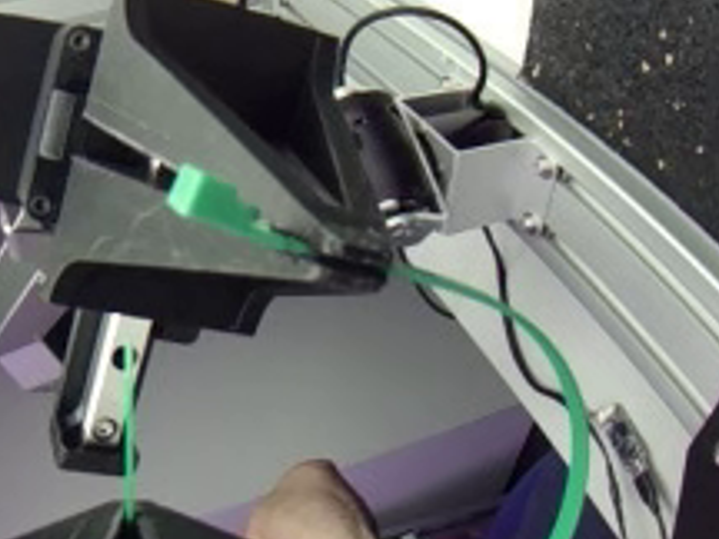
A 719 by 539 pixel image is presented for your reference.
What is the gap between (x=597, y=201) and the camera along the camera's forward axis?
15.92 inches

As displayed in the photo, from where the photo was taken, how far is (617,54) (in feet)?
1.249

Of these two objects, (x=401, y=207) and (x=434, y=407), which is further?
(x=434, y=407)

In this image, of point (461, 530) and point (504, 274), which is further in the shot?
point (461, 530)

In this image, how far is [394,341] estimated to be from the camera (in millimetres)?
1776

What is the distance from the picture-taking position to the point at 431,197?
1.328 ft

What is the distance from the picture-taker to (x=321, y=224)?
93mm

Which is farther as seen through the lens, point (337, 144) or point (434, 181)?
point (434, 181)

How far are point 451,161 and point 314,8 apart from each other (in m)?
0.292

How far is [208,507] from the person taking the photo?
1401 mm

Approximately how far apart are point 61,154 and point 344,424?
1475mm

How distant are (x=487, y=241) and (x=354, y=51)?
191 mm

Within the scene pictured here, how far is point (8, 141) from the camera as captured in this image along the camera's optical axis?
163 mm

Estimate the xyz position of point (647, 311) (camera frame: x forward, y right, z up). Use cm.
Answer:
(38.2, 15.5, -1.9)

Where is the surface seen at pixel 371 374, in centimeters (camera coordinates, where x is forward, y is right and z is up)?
(169.8, 2.9, -23.3)

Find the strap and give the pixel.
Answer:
(574, 440)

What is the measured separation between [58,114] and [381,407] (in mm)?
1517

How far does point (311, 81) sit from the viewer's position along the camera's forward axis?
14.8 cm
